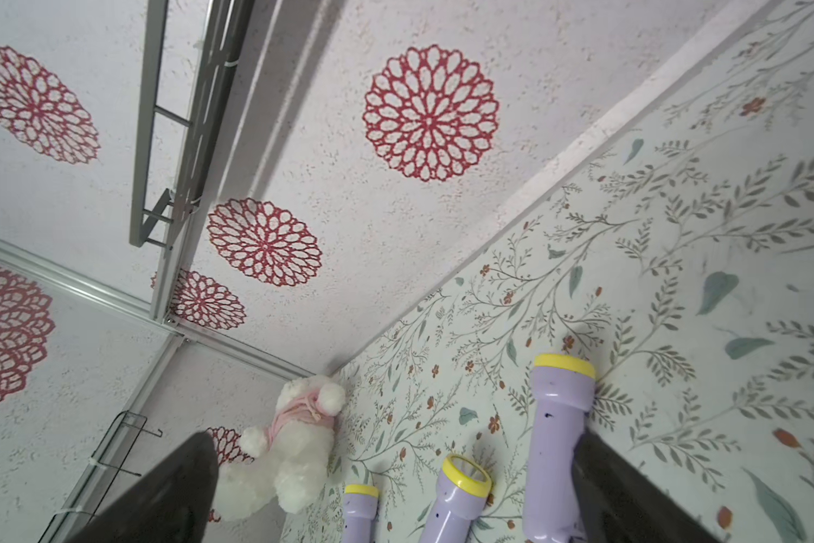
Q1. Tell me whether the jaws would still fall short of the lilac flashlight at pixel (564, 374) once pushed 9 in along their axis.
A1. no

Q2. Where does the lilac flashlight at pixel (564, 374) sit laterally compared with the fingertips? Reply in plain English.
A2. Maybe 4.9 in right.

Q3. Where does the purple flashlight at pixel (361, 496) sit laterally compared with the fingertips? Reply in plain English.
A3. Around 1.8 in left.

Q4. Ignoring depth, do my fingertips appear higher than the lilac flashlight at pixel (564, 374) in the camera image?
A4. No.

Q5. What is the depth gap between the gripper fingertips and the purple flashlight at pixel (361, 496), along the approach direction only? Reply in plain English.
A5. 8.8 in in the pointing direction.

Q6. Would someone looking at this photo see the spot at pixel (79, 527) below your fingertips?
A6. Yes.

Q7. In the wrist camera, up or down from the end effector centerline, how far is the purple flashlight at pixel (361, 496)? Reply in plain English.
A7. Go 15.2 in down.

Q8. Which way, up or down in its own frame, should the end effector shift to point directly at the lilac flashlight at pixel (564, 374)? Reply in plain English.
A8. Move down.

